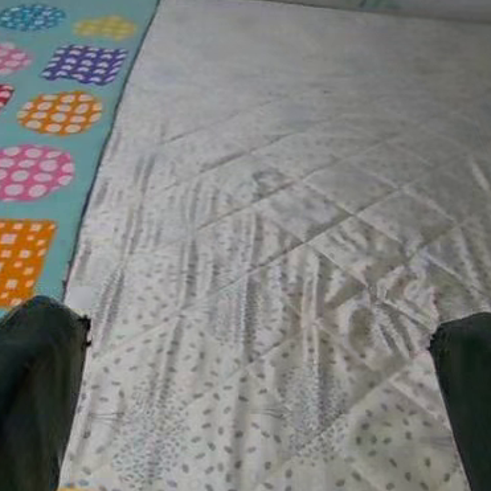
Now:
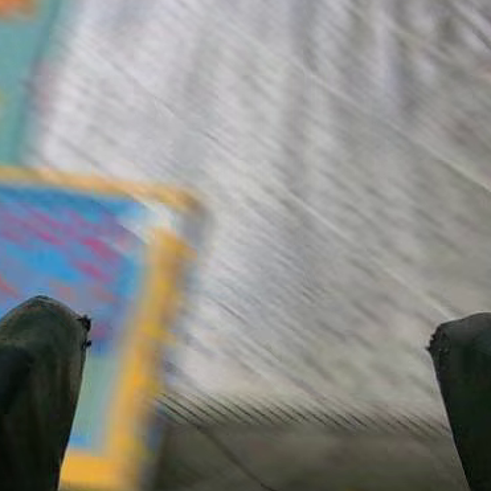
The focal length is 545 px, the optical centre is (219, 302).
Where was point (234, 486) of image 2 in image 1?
out of view
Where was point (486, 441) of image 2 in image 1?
on the gripper
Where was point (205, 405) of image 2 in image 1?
out of view
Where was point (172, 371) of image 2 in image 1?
out of view
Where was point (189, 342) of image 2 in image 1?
out of view
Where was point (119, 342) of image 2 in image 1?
out of view
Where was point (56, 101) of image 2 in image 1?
hidden
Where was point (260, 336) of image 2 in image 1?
out of view
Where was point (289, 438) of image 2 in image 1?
out of view
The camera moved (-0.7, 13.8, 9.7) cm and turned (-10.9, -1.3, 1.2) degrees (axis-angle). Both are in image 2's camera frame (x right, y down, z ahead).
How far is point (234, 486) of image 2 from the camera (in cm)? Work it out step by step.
Same point in image 1: out of view, so can't triangulate
Depth by eye ≈ 28.5 cm
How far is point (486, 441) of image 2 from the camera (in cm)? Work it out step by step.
Same point in image 1: it moves with the camera, so can't triangulate
Depth by eye ≈ 8.4 cm
